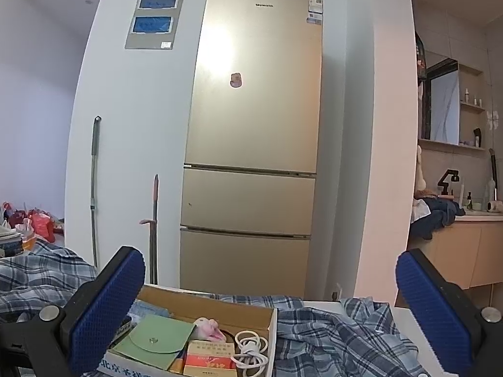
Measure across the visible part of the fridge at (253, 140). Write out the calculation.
True span ~ 51.5 cm
Opposite edges: (187, 137), (317, 144)
Apparent span = sqrt((317 - 187)**2 + (144 - 137)**2) = 130 px
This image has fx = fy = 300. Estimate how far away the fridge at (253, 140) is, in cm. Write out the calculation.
Depth = focal length * true span / apparent span = 300 * 51.5 / 130 = 118.8 cm
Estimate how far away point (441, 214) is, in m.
1.223
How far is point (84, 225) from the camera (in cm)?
160.7
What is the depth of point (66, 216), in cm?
160.2
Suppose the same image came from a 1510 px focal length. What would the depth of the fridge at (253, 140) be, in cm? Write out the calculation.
Depth = focal length * true span / apparent span = 1510 * 51.5 / 130 = 598.2 cm
